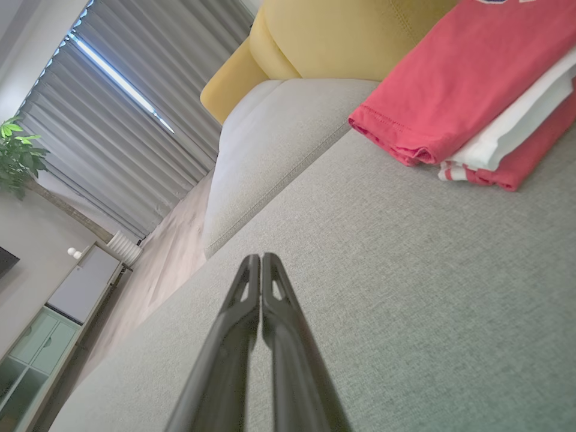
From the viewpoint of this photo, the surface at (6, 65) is 280.7 centimeters away.
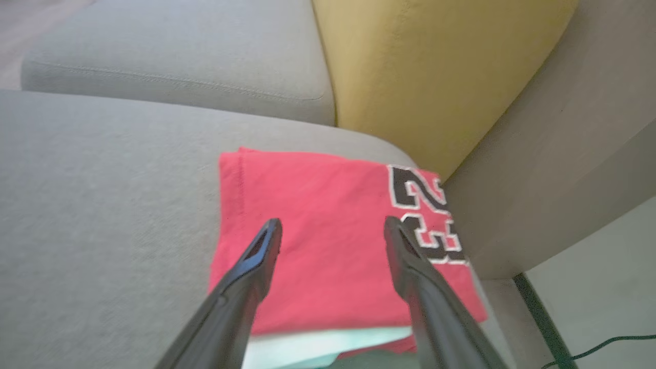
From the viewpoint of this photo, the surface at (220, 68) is 44.2 centimeters away.
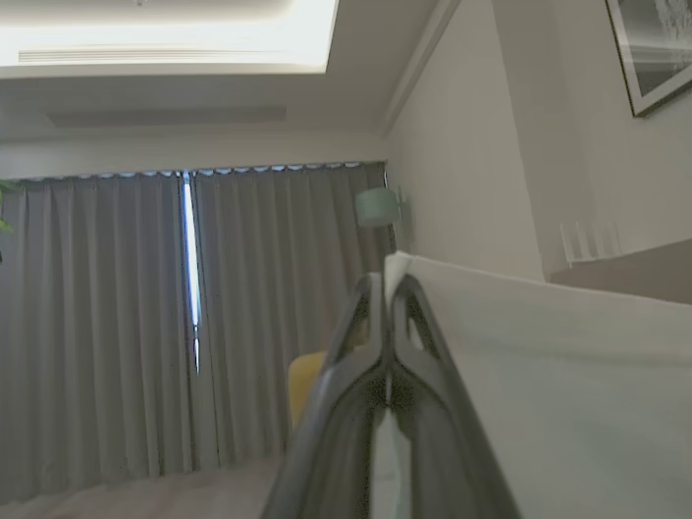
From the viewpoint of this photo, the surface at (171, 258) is 333.1 centimeters away.
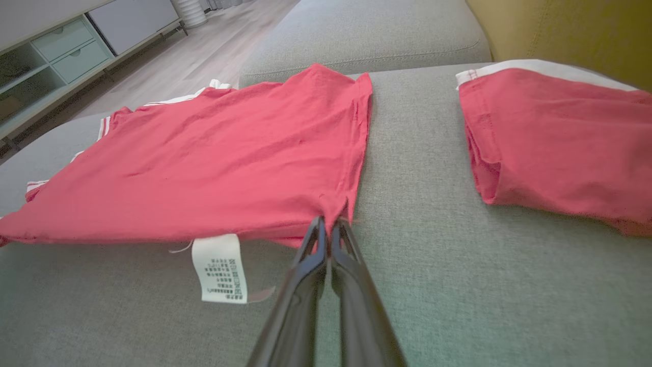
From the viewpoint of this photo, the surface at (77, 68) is 163.9 centimeters away.
